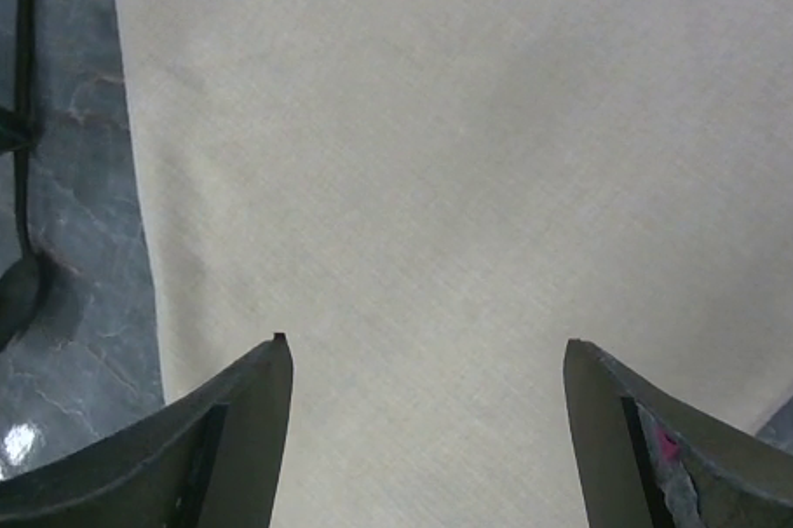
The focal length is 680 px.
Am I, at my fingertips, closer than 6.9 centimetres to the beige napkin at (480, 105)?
No
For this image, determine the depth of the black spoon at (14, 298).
Approx. 33.1 centimetres
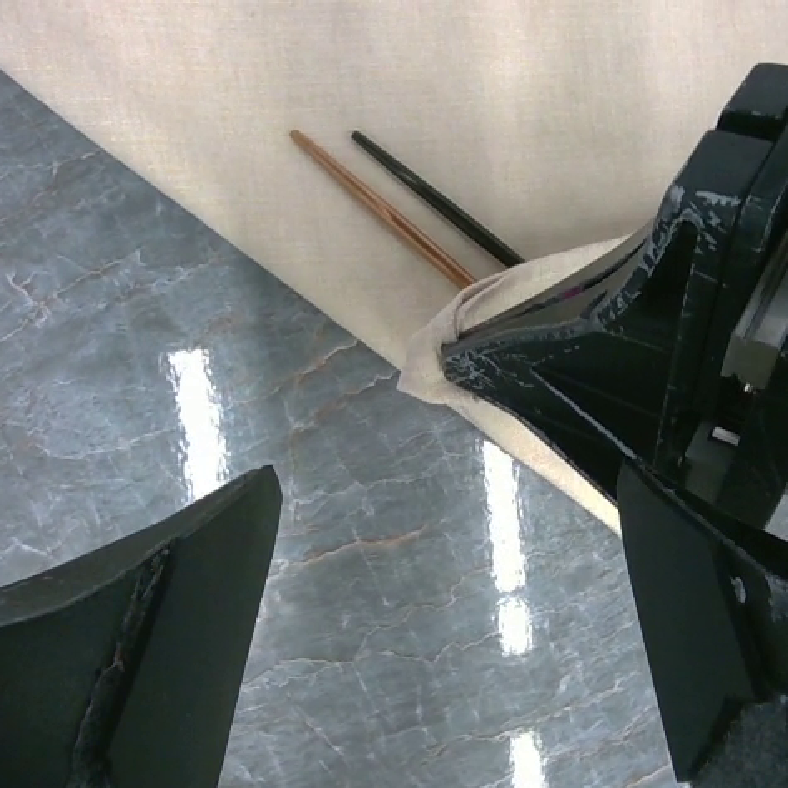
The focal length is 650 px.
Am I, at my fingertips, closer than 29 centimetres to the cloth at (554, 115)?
Yes
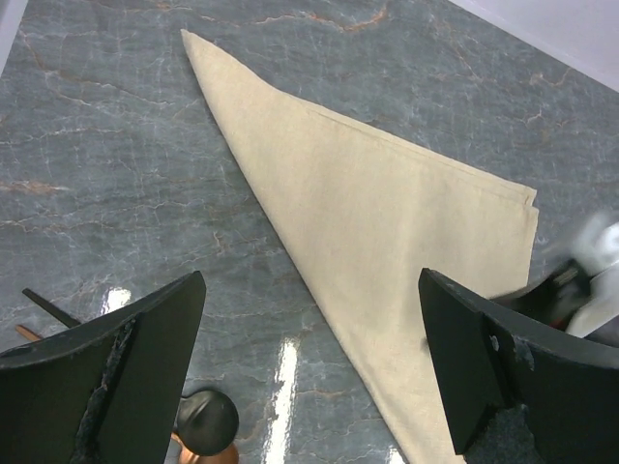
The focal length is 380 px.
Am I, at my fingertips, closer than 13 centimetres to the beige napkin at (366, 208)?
No
